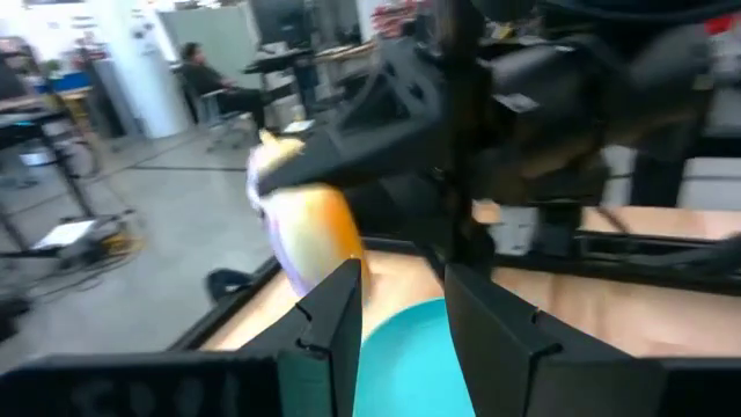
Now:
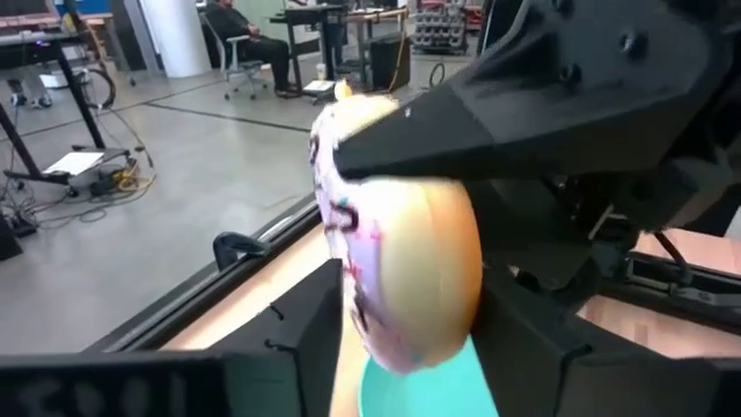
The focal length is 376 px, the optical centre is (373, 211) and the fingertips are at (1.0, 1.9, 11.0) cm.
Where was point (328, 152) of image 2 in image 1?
[252, 184]
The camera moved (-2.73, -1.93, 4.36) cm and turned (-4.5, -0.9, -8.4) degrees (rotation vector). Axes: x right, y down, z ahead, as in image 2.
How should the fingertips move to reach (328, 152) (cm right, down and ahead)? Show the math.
Same point in image 1: (252, 184)
Lens distortion: small
Without the rotation = (252, 184) rotated by (4.5, 0.9, 8.4) degrees = (265, 137)
Disparity in x = 265 − 328 = -63 px
Pixels from centre = 265 − 373 = -108 px
Depth = (focal length × move right − pixels from centre × move ahead) / disparity = (376 × (-2.73) − (-108) × 4.36) / (-63) = (-1026.48 − (-470.88)) / (-63) = -555.6 / (-63) = 8.8 cm
Right of the camera = (x − centre x) × depth / focal length = (328 − 373) × 8.8 / 376 = -1.1 cm
Down from the camera = (y − centre y) × depth / focal length = (152 − 211) × 8.8 / 376 = -1.4 cm
From the fingertips = (right, down, depth) − fingertips = (-1.1, -1.4, 8.8) − (1.0, 1.9, 11.0) = (-2.1, -3.3, -2.2) cm
If I closed now, would that point be between the fingertips? no
